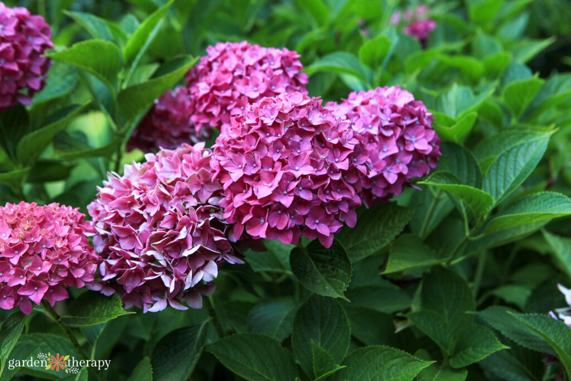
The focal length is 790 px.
distance the green leaf at pixel (149, 91) and the hydrangea floret at pixel (161, 231)
(Unit: centimeters) Digits only.
21.6
I want the one farther from the camera, the hydrangea floret at pixel (161, 231) or point (346, 34).
point (346, 34)
Need depth of the green leaf at pixel (149, 91) from the camera. (Unit: centimeters) Digits only.
84.7
How far does point (73, 280) lie from the point of view of this shot? (Unit: centimeters) Digits only.
69.5
